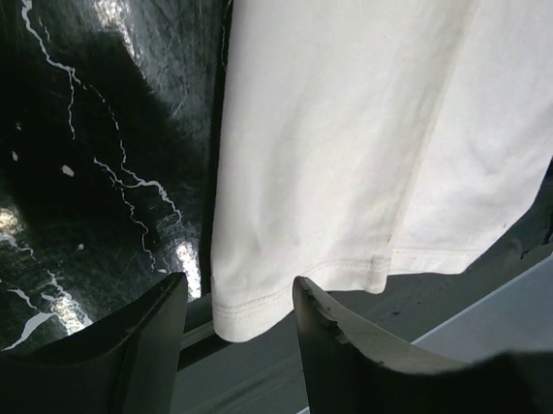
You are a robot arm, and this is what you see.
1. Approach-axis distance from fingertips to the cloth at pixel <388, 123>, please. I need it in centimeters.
6.5 centimeters.
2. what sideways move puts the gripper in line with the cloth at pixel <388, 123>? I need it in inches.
Right by 2.6 inches.
